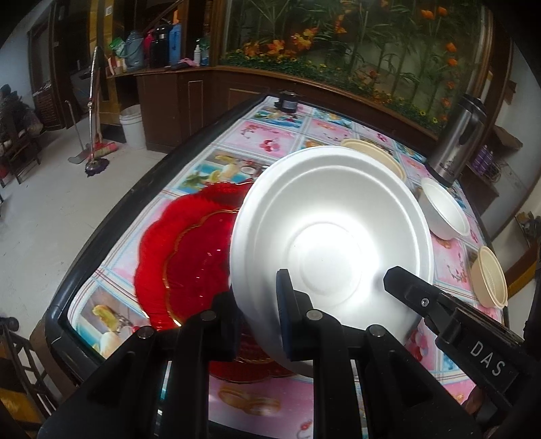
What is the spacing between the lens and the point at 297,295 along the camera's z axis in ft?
0.302

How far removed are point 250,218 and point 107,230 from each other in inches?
9.17

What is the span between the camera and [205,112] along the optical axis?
137.7cm

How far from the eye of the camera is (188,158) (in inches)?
13.21

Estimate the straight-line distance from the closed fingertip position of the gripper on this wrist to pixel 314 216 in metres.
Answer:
0.054

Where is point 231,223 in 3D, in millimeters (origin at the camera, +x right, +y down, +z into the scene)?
(-31, 2, 225)

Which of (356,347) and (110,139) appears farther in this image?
(110,139)

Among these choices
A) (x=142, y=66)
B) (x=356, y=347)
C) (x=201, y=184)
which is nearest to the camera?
(x=356, y=347)

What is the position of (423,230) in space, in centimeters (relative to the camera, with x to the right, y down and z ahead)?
(11.0, 0.6, 10.9)

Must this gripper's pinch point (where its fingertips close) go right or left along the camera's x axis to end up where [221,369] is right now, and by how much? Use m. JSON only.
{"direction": "left", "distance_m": 0.026}

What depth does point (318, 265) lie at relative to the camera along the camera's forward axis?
13.6 centimetres

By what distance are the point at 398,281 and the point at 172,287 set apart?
0.175m

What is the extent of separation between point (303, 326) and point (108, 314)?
0.639 feet

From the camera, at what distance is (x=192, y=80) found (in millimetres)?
1133

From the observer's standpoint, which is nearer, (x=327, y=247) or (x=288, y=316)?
(x=288, y=316)

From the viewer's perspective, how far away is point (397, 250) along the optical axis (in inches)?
4.97

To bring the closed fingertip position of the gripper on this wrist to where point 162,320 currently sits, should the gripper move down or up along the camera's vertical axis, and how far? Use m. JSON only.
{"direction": "down", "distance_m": 0.043}

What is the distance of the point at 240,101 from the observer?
4.147 feet

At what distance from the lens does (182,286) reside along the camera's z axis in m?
0.170

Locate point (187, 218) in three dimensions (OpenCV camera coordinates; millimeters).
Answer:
(-76, -3, 210)

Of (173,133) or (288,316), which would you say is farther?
(173,133)

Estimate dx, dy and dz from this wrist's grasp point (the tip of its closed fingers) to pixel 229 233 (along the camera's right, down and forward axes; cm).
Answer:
(-3.2, -2.2, 8.8)

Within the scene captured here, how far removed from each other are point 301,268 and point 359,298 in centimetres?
5.1

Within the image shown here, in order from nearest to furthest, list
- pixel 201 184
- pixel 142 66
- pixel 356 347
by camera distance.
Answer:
pixel 356 347 → pixel 201 184 → pixel 142 66

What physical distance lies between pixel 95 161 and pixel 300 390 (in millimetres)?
2070

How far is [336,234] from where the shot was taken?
0.142 meters

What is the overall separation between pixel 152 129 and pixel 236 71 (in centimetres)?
83.5
